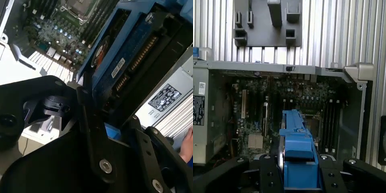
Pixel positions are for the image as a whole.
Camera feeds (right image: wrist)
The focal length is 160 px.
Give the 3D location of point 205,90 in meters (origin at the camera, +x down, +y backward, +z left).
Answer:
(-0.012, -0.325, 0.180)

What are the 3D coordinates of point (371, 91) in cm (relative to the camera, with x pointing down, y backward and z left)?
(-1.1, -33.3, -16.9)

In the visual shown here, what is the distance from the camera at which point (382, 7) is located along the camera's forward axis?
19.40 inches

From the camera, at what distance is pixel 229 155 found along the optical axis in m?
0.45

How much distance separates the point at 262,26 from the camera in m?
0.48

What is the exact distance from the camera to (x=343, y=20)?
488 millimetres

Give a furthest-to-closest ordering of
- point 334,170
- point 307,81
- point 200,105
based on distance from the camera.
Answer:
point 307,81, point 200,105, point 334,170

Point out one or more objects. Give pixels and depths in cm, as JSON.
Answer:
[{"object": "blue bracket", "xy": [296, 149], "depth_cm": 10.0}]

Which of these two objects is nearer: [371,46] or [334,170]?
[334,170]

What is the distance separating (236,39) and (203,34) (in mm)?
124

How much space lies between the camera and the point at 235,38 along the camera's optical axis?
0.44 m

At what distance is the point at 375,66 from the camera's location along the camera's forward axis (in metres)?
0.50

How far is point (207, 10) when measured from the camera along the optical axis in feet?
1.56

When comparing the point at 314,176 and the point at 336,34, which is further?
the point at 336,34

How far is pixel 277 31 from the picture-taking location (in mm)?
478

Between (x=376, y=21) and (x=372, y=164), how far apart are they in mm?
450

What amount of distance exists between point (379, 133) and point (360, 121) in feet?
0.76

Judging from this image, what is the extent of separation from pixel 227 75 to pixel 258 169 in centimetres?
37.0
